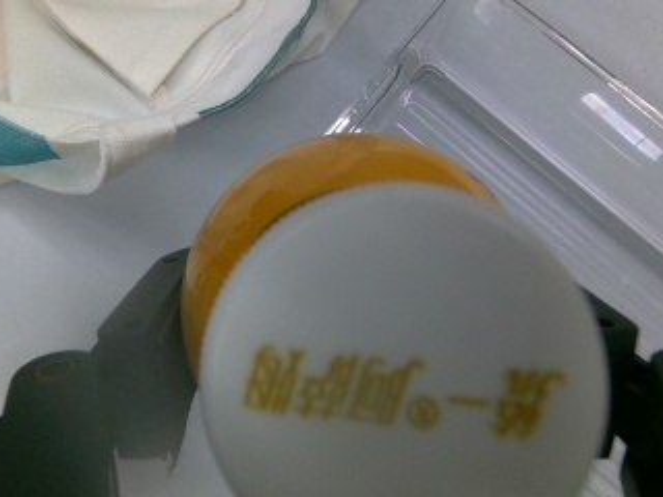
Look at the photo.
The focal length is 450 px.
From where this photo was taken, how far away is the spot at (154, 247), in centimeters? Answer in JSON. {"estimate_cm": 25.1}
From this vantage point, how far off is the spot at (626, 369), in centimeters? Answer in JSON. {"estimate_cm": 7.6}
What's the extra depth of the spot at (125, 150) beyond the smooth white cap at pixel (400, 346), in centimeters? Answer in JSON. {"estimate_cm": 7.9}
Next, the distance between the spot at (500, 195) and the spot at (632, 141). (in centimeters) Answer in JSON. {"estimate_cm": 7.5}
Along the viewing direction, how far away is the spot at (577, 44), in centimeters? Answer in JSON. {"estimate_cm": 24.9}
